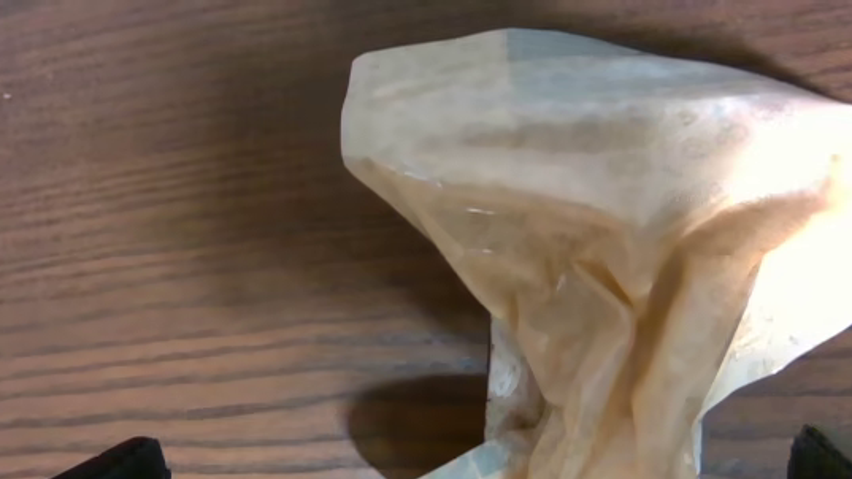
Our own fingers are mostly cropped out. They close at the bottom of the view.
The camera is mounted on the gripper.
- How far must the arm move sideways so the gripper is aligned with the cream paper bag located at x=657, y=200?
- Right 5.7 cm
- Need depth of the cream paper bag from the camera.
- Approximately 11.6 cm
- Looking at this wrist-camera photo, should the end effector go up or down to be pointed right at the cream paper bag?
- Up
